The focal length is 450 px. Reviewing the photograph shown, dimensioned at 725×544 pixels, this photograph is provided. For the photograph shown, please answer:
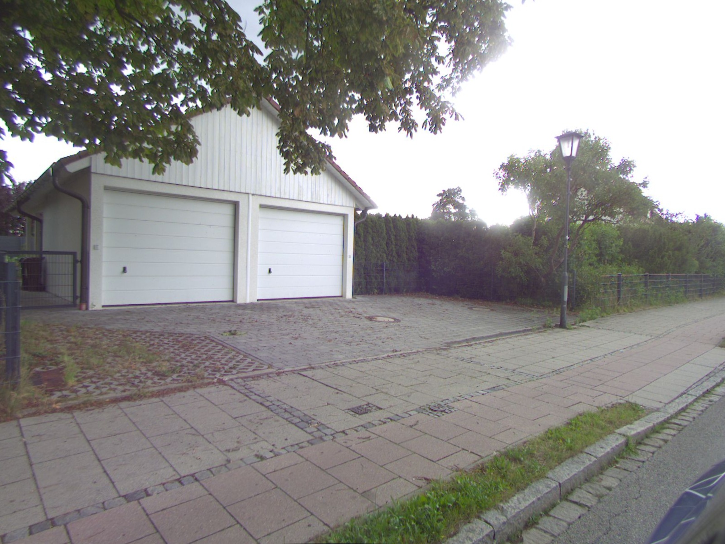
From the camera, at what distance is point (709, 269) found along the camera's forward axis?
71.1 ft

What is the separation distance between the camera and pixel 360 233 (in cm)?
1486

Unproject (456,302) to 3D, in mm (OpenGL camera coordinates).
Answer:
(2783, -872, -13496)

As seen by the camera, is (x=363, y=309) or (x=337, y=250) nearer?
(x=363, y=309)

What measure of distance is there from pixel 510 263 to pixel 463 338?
7260 millimetres

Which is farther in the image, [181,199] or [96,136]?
[181,199]

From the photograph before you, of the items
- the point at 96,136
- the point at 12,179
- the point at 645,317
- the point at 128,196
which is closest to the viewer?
the point at 96,136

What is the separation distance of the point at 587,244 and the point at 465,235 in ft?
12.4

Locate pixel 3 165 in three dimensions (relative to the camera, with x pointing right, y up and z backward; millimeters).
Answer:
(-4522, 1294, -5421)

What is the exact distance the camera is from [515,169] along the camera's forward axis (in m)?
14.1

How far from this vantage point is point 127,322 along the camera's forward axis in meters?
7.24

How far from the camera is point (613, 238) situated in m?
16.5

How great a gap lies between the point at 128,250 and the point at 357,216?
7739mm

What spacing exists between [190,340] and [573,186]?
1094 cm

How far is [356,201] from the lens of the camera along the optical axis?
12.7 m

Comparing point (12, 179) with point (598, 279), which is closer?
point (12, 179)

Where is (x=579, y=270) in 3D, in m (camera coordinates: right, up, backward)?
(6.92, 0.05, -14.75)

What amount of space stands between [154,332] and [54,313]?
248 centimetres

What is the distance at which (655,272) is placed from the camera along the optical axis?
17.0 metres

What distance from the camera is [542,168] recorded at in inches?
499

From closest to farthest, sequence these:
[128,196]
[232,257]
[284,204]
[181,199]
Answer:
1. [128,196]
2. [181,199]
3. [232,257]
4. [284,204]

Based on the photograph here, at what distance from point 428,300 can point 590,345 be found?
582 centimetres

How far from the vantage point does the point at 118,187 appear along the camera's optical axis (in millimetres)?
8563
